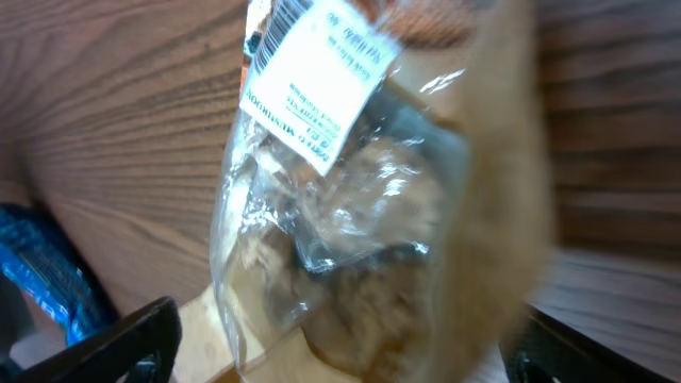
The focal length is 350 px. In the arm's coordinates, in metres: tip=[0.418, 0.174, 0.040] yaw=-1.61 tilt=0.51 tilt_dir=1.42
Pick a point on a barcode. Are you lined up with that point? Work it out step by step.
Barcode: pixel (282, 17)
Spot straight below the gripper: (391, 249)
Error right in the image ≈ -0.034 m
Error up in the image ≈ 0.078 m
Image right, in the arm's axes = (cos(yaw), sin(yaw)) = (cos(-1.61), sin(-1.61)) = (-0.039, -0.999)
Image up, in the arm's axes = (-sin(yaw), cos(yaw)) = (0.999, -0.039)
Move = error right × image right + error up × image up = -0.034 × (-0.039, -0.999) + 0.078 × (0.999, -0.039) = (0.079, 0.031) m
New position = tip + move = (0.418, 0.174) + (0.079, 0.031) = (0.497, 0.205) m
Distance to move = √(0.079² + 0.031²) = 0.085 m
Lined up (within 0.02 m)? 0.085 ≥ 0.02, so no
